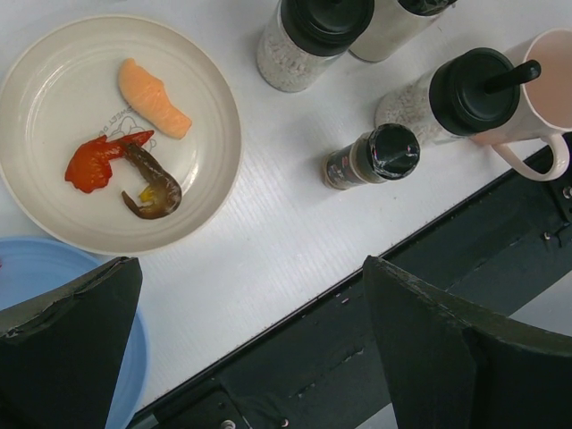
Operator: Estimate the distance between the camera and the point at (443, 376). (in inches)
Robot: 3.5 in
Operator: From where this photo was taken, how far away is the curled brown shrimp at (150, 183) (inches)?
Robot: 12.8 in
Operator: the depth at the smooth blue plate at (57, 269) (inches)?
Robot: 12.2 in
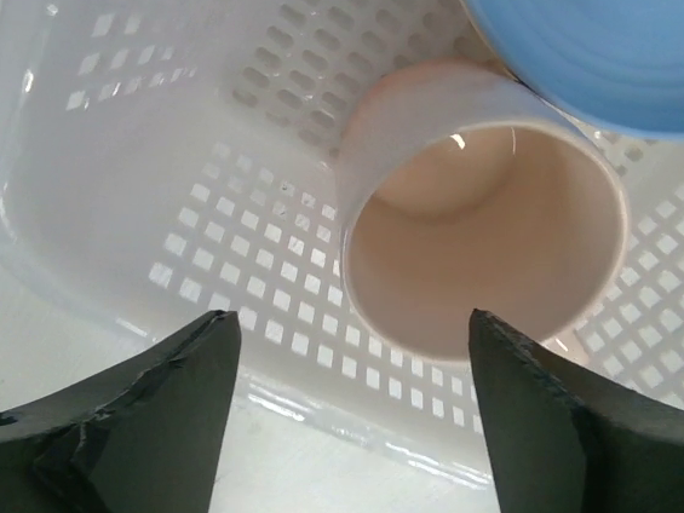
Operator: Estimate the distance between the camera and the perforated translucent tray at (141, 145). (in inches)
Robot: 7.1 in
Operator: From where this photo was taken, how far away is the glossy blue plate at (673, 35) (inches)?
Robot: 7.8 in
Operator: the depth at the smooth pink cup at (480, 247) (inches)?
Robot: 8.8 in
